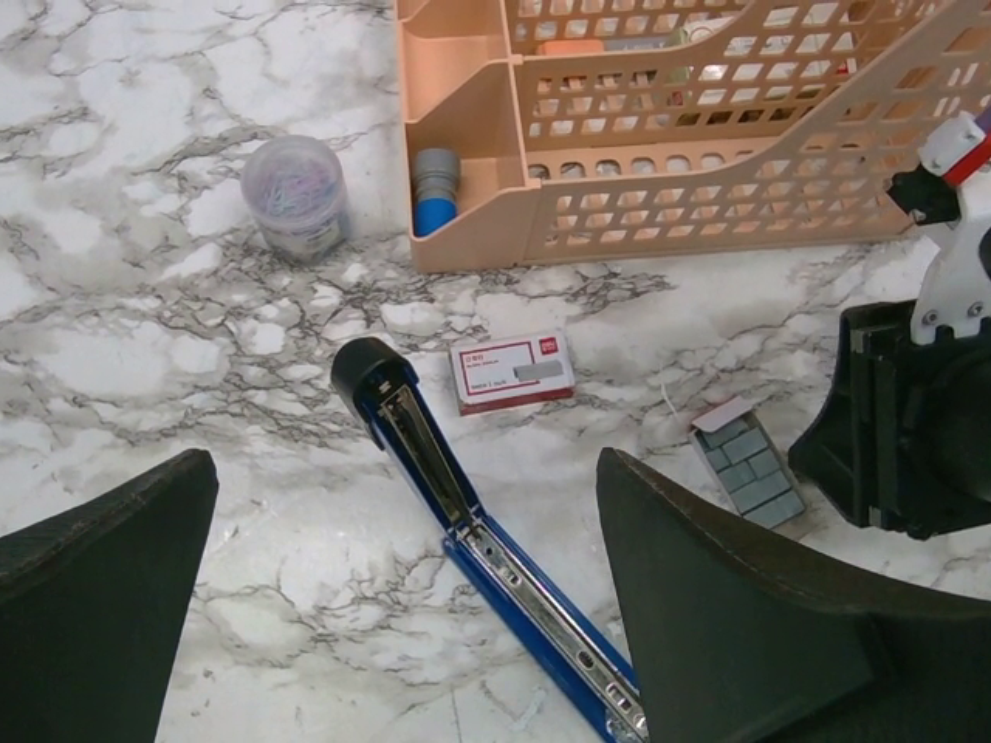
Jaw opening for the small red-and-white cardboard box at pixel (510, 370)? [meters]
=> I'd estimate 0.040 m.
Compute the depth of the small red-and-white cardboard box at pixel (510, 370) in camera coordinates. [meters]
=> The small red-and-white cardboard box at pixel (510, 370) sits about 0.390 m away.
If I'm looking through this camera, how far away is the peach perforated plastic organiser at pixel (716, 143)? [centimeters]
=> That's 44.7 cm.
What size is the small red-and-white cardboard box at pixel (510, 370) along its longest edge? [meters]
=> About 0.068 m.
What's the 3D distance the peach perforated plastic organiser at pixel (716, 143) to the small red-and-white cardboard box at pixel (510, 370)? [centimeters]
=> I get 21.9 cm.
